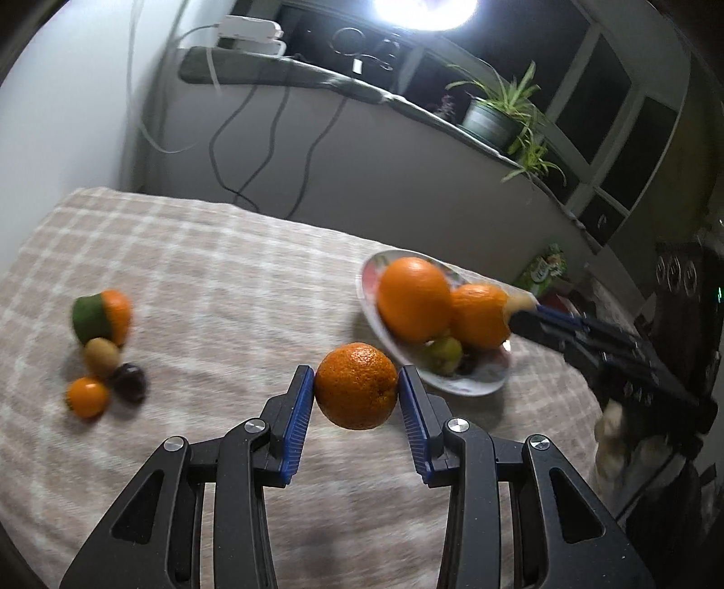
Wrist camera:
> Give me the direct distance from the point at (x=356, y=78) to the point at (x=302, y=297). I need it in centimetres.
47.7
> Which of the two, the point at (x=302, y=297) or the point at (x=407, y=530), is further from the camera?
point at (x=302, y=297)
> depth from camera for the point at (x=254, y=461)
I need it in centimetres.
6.6
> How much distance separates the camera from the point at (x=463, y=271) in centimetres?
42.1
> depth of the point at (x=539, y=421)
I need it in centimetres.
24.3
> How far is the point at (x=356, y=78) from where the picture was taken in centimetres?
42.3
